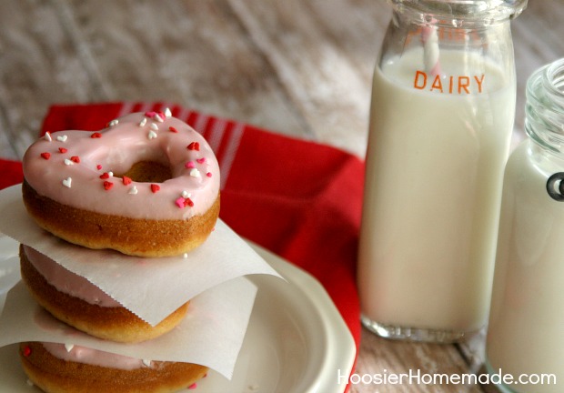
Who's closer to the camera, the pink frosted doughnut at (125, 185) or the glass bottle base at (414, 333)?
The pink frosted doughnut.
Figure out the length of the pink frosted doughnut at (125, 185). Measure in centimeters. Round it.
7 cm.
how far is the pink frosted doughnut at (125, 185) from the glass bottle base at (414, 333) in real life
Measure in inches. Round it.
6 in.
